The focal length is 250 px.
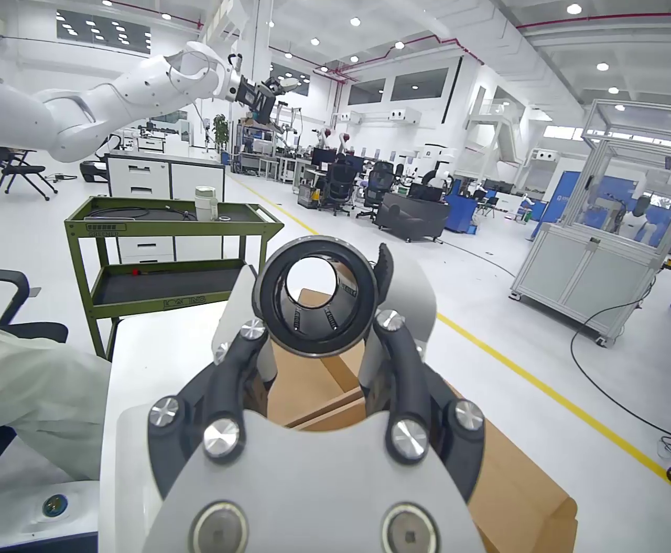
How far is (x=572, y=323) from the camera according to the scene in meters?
2.357

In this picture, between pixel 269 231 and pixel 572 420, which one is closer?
pixel 269 231

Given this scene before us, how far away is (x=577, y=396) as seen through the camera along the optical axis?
146.2cm

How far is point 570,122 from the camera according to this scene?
5.836 metres

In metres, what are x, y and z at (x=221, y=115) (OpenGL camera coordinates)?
(-2.537, 3.576, -5.861)

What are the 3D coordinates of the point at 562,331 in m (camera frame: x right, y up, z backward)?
(2.188, -0.612, -2.191)

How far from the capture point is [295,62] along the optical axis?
6529 millimetres

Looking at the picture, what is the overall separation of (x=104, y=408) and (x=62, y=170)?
201.13 inches

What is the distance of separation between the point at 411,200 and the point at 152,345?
3.805m

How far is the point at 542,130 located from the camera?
6181mm

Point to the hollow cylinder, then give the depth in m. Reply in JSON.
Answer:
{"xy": [314, 295], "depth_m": 0.777}

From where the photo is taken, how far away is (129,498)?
33.4 centimetres

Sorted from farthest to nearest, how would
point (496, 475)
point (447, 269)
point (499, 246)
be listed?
point (499, 246) → point (447, 269) → point (496, 475)

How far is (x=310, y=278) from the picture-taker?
2235 mm

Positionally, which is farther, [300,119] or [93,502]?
[300,119]

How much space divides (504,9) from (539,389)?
18.189ft

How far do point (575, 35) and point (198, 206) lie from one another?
618.4 centimetres

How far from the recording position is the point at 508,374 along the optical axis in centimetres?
156.5
